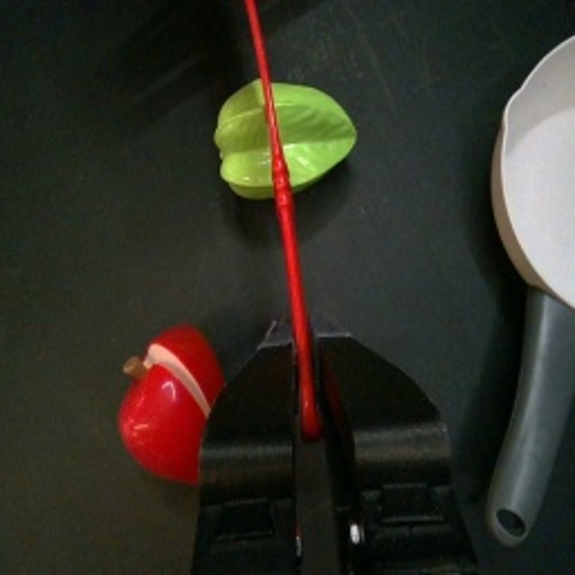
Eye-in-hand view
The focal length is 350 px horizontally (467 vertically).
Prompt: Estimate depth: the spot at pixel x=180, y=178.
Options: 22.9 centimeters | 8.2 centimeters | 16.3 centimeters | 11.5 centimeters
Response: 22.9 centimeters

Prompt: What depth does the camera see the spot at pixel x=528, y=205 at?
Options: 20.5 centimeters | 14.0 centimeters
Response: 20.5 centimeters

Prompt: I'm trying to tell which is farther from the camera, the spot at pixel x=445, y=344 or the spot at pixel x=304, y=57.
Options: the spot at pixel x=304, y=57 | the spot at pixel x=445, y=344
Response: the spot at pixel x=304, y=57

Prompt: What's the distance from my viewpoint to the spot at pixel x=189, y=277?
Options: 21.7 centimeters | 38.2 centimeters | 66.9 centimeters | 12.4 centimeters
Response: 21.7 centimeters

